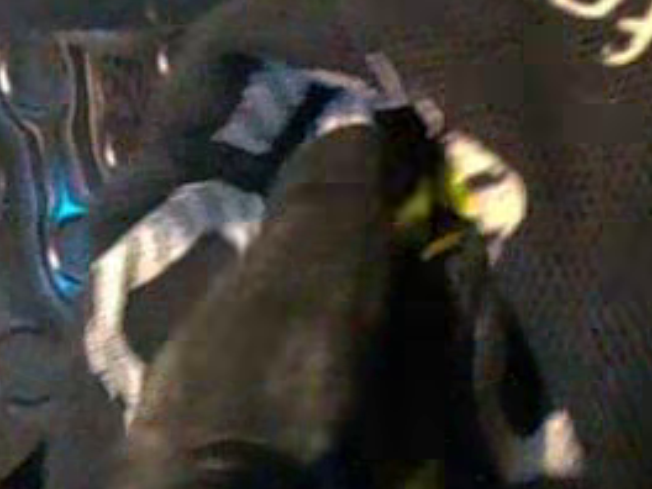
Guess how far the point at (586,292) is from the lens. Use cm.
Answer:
approximately 7.2 cm
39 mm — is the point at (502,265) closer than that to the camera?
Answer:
no
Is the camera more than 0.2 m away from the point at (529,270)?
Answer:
no
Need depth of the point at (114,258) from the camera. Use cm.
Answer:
approximately 10.7 cm
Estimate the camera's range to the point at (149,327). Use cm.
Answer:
approximately 10.0 cm
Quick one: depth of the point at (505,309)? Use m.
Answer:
approximately 0.077 m
